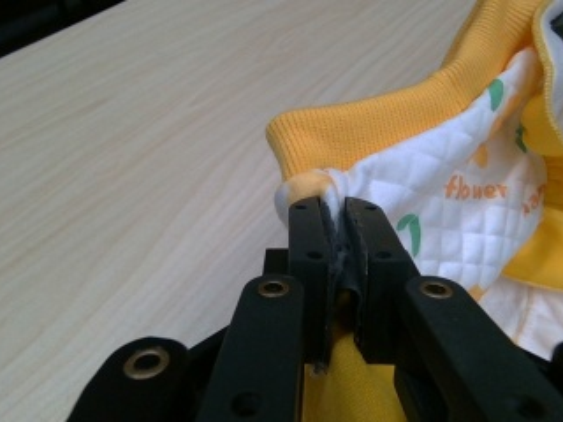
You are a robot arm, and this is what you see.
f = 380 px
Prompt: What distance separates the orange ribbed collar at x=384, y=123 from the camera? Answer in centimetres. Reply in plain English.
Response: About 10.3 cm.

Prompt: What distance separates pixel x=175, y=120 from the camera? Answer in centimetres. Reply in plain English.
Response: About 28.5 cm.

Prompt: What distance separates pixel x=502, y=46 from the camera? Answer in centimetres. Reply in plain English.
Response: About 12.0 cm.

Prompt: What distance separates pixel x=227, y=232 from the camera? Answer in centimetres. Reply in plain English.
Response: About 22.9 cm.

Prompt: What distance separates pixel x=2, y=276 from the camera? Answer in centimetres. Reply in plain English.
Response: About 21.8 cm.

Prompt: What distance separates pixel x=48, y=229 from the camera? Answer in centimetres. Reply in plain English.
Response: About 23.5 cm.

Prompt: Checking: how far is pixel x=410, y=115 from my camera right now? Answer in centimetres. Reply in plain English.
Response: The depth is 10.4 cm.

